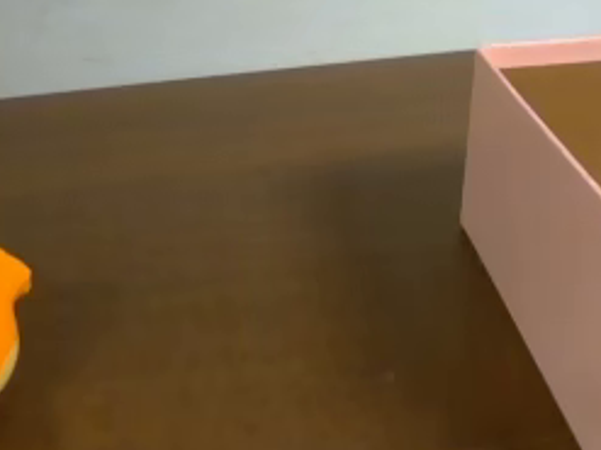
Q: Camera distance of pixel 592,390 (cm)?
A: 29.8
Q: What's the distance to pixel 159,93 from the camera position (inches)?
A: 23.3
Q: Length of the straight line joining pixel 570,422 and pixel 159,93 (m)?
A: 0.388
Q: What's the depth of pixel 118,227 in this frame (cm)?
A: 44.5
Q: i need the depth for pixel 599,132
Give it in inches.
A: 16.2
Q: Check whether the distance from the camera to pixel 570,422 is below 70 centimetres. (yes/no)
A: Yes.
